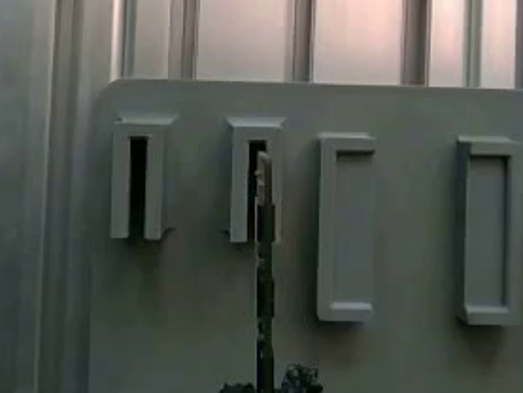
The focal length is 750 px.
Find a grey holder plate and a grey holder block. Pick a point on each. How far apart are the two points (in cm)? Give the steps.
Grey holder plate: at (459, 318), depth ~ 24.6 cm
Grey holder block: at (488, 163), depth ~ 24.1 cm
Offset across the image ~ 5.2 cm
Depth offset = 24.6 - 24.1 = 0.5 cm
Straight-line distance = sqrt(offset across the image**2 + depth offset**2) = sqrt(5.2**2 + 0.5**2) = 5.2 cm
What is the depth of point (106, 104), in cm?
25.3
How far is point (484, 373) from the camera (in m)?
0.247
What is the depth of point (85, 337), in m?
0.253
